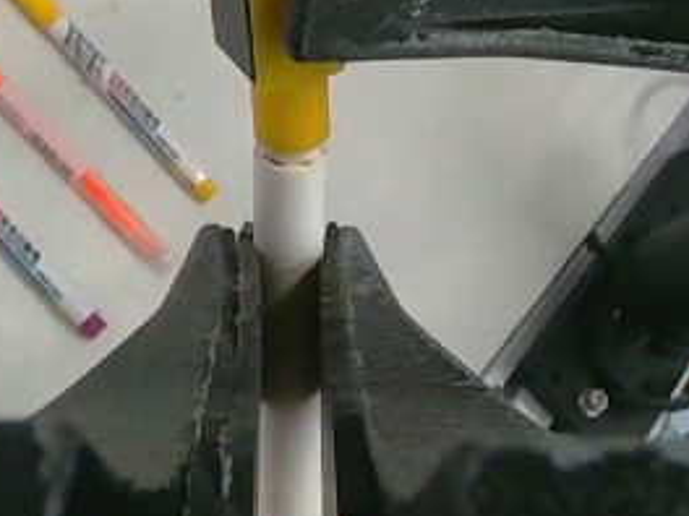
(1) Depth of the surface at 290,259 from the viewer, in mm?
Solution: 128 mm.
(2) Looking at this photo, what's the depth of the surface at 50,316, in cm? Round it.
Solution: 39 cm.
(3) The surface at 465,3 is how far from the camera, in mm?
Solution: 116 mm.
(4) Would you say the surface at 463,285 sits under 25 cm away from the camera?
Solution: No.
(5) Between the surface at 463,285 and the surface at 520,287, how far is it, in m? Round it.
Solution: 0.03 m.
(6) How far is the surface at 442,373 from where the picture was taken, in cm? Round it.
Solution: 9 cm.
